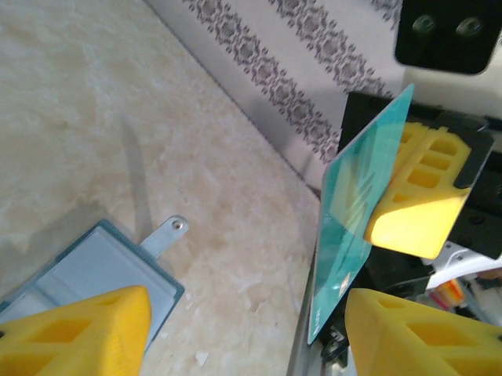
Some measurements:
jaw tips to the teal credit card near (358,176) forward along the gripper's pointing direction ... 1 cm.
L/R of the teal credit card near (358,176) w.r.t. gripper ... Right.
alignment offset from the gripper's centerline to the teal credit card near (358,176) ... Right 3 cm, up 4 cm.
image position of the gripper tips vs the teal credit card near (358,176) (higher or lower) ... Lower.
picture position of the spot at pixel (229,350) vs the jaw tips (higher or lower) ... Lower.
